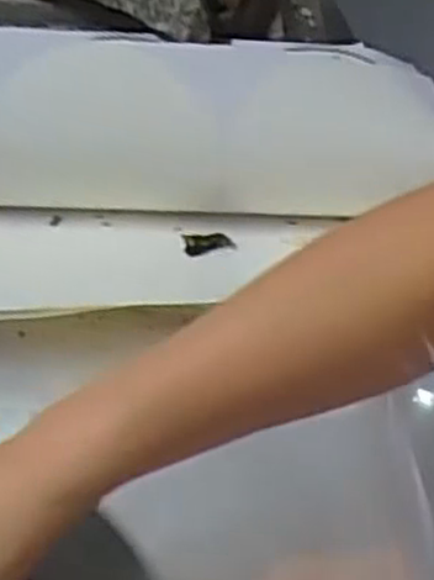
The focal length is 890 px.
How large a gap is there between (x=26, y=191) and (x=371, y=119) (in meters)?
0.257

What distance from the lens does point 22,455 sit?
366 mm

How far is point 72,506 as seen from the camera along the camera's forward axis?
14.08 inches

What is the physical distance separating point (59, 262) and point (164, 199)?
3.53 inches

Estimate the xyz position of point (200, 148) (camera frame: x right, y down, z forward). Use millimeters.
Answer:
(-10, -98, 662)

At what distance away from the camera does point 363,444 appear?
59.0 cm

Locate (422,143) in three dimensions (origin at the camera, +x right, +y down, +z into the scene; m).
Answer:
(0.151, -0.106, 0.663)

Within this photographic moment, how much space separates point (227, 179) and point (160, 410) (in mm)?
349

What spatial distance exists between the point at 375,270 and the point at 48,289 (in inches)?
14.29

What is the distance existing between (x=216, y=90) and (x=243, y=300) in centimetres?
30.8

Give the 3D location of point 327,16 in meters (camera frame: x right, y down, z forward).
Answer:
(0.118, -0.282, 0.974)

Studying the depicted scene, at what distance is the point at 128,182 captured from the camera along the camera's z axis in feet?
2.240

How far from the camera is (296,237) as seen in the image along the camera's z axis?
2.242 feet

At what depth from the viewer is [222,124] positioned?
0.653 m

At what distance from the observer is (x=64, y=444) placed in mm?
358

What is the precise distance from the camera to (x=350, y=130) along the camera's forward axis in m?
0.661

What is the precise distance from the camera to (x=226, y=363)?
0.356 meters

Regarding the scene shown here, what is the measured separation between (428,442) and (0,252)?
1.108ft
